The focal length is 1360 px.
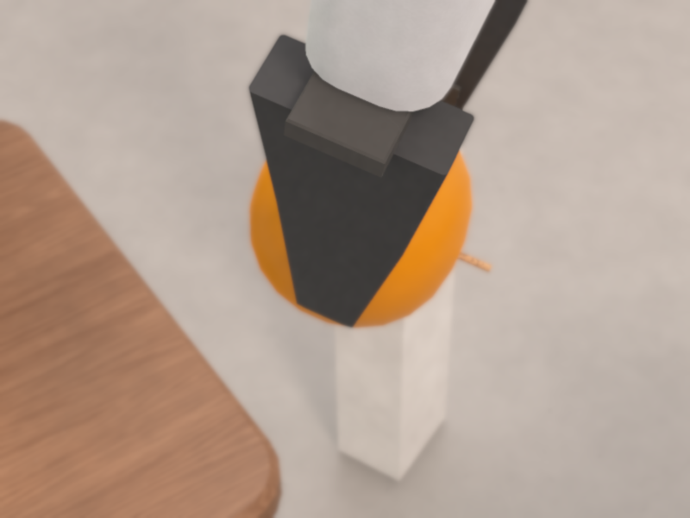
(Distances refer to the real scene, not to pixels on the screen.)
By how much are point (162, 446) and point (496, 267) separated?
783 mm

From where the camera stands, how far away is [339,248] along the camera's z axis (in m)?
0.337

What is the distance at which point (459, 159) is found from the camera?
39.0 centimetres

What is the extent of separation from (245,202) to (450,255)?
1.228 m

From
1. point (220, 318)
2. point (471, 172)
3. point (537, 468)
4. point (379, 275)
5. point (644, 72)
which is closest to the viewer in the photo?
point (379, 275)

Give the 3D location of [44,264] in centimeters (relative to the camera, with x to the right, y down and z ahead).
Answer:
(-20.0, 0.4, 90.3)

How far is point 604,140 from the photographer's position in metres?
1.670

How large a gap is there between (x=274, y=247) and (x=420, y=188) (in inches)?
4.10

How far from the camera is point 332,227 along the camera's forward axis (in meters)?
0.329

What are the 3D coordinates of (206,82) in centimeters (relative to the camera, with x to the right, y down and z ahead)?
(-17.9, -22.8, 175.8)

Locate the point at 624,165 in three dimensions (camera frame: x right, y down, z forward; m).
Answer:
(0.336, -0.113, 1.639)

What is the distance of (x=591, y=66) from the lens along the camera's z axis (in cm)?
176.9

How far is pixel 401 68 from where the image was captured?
0.258 meters

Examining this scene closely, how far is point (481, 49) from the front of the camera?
37.7cm

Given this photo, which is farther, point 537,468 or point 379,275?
point 537,468

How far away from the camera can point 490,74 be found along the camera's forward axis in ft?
5.777

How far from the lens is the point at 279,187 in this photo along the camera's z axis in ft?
1.050

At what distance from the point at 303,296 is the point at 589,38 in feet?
4.947

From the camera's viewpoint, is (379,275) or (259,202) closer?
(379,275)

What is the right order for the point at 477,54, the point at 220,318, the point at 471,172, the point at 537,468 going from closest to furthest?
the point at 477,54
the point at 537,468
the point at 220,318
the point at 471,172

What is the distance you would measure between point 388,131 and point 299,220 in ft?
0.226

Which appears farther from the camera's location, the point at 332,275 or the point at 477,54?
the point at 477,54

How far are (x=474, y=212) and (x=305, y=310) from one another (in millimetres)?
1206
